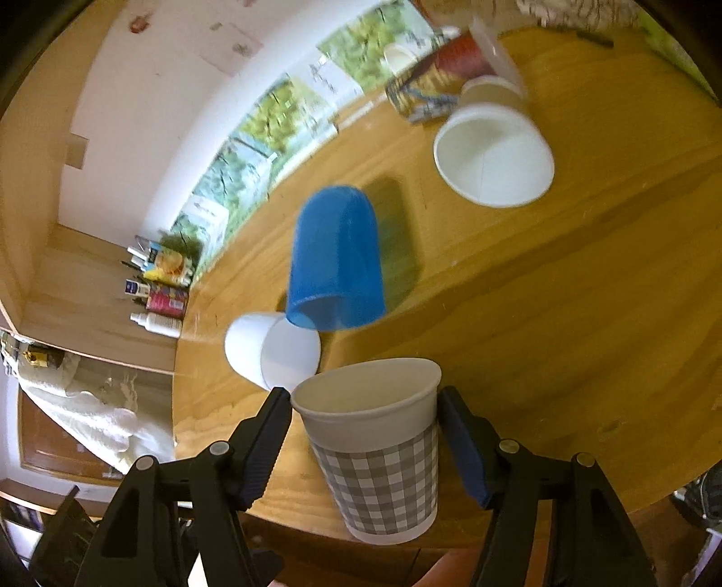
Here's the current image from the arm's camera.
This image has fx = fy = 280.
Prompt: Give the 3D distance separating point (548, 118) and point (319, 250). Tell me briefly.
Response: Best guess: 21.3cm.

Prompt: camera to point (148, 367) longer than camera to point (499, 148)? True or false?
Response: True.

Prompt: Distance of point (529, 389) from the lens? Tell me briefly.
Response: Around 12.8cm.

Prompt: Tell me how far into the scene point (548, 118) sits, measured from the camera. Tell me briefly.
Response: Estimated at 14.1cm.

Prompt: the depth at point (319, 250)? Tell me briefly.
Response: Approximately 17.3cm.

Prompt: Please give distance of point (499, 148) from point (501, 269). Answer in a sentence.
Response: It comes to 7.3cm.

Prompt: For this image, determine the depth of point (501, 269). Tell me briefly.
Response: About 15.3cm from the camera.

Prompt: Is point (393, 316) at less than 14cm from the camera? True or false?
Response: False.

